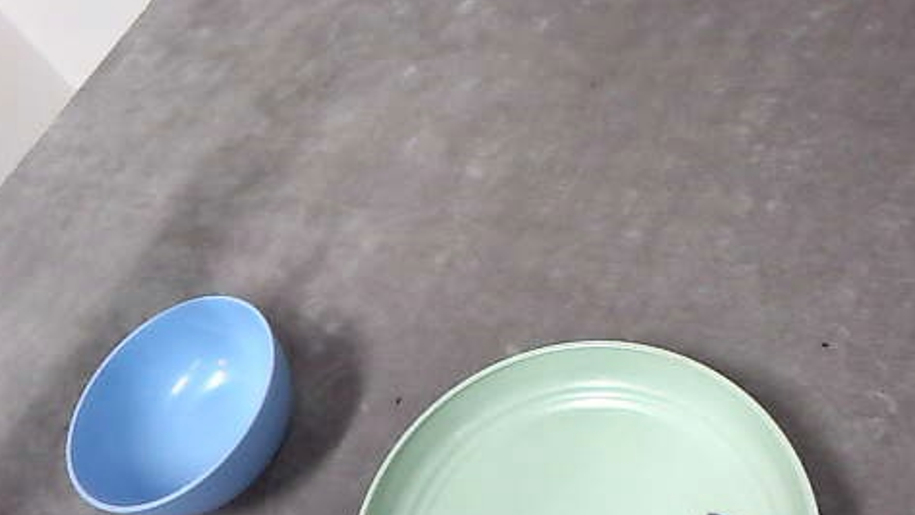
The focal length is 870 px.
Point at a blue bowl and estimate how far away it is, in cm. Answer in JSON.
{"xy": [180, 421], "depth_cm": 53.1}
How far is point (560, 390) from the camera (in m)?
0.416
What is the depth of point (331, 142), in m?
0.638
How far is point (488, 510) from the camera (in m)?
0.403
